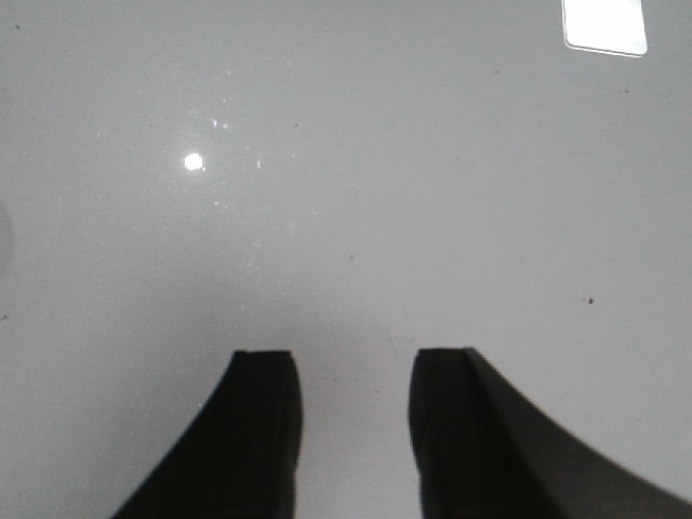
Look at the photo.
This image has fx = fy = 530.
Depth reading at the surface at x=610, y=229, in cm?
35.4 cm
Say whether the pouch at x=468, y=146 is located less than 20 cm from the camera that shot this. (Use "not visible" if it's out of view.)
not visible
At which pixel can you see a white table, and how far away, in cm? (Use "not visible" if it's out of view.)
x=433, y=196, 35.5 cm
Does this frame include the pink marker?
no
